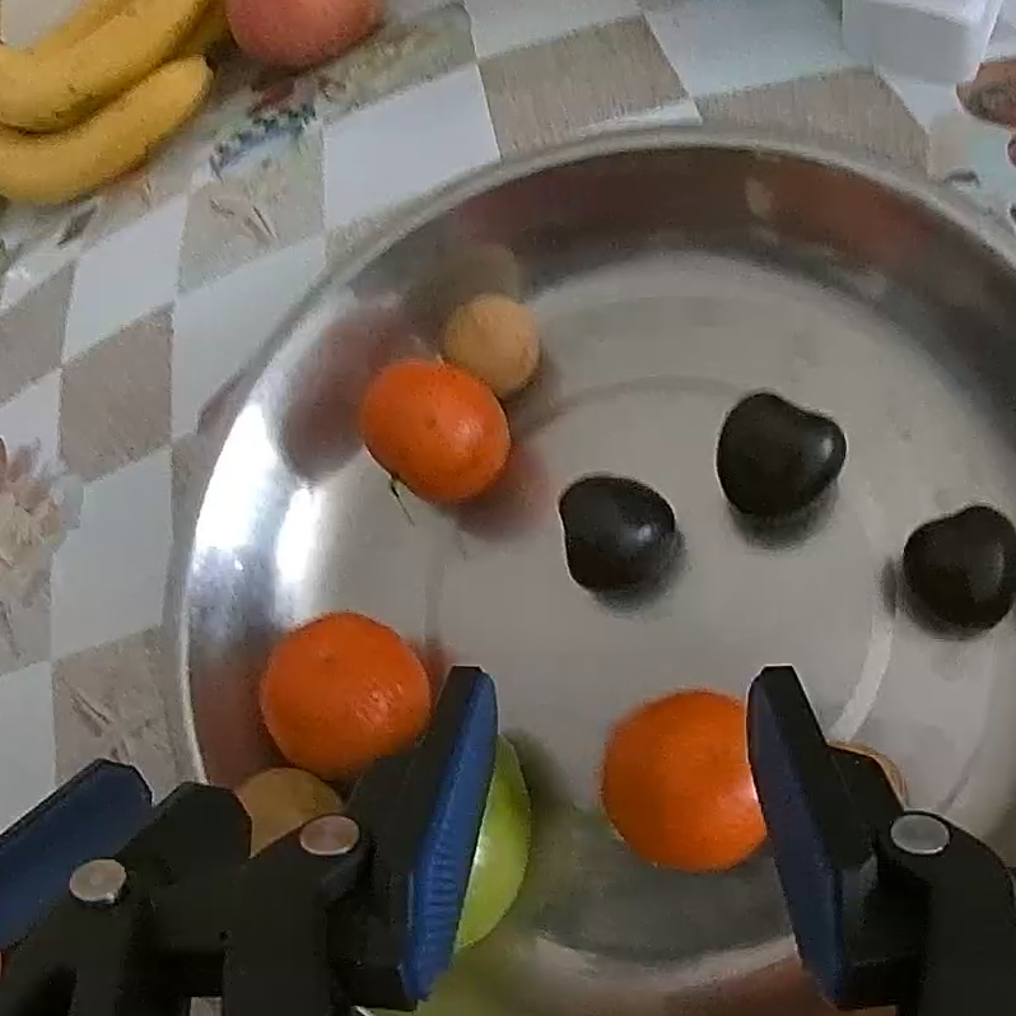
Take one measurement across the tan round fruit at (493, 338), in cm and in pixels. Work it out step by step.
Physical span ≈ 2.5 cm
Edges: (455, 311), (536, 368)
Span in pixels = √((536 − 455)² + (368 − 311)²) = 99 px
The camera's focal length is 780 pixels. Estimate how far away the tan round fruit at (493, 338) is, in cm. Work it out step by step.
Depth = focal length × physical span / span in pixels = 780 × 2.5 / 99 = 19.7 cm
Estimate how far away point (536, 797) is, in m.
0.169
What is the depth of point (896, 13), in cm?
20.5
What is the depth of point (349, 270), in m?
0.194
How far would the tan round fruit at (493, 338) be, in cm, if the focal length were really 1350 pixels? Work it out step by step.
Depth = focal length × physical span / span in pixels = 1350 × 2.5 / 99 = 34.1 cm
